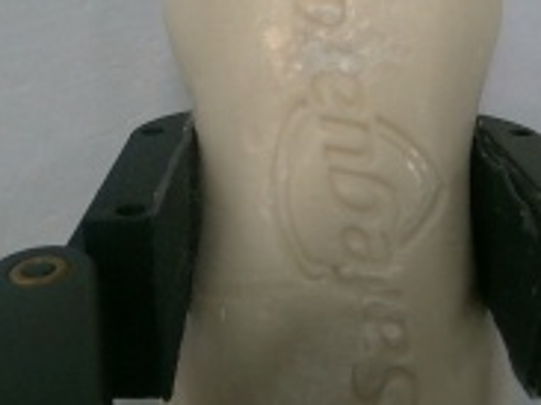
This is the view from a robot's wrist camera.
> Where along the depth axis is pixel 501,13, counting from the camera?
9.5 centimeters or so.
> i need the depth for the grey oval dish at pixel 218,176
No grey oval dish in view, so I can't say.
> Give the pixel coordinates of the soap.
335,226
